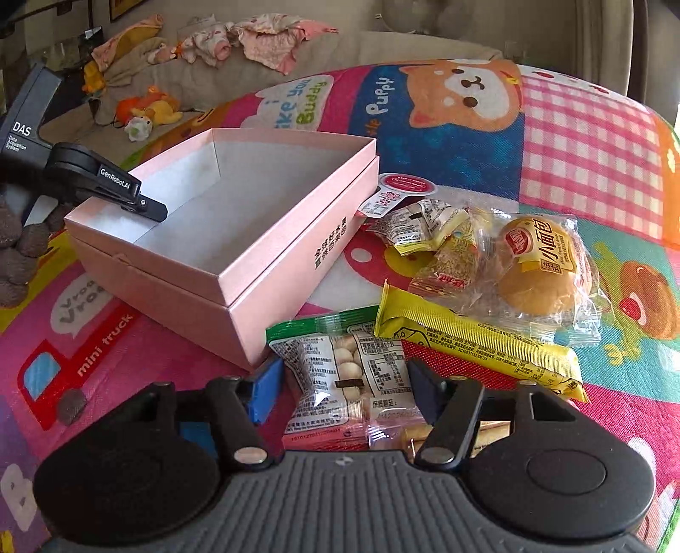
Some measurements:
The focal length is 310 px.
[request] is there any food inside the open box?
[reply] no, the part of the box you can see inside is empty.
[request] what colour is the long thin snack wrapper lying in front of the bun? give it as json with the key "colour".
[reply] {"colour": "yellow"}
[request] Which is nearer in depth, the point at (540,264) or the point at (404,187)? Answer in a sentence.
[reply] In the depth comparison of the point at (540,264) and the point at (404,187), the closer one is the point at (540,264).
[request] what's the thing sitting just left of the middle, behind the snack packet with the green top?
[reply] it's an open, empty pink box.
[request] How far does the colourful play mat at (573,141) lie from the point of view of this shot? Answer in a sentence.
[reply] From the look of it, the colourful play mat at (573,141) is 25.5cm from the camera.
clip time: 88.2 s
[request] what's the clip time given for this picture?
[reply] the clip time is 88.2 s.
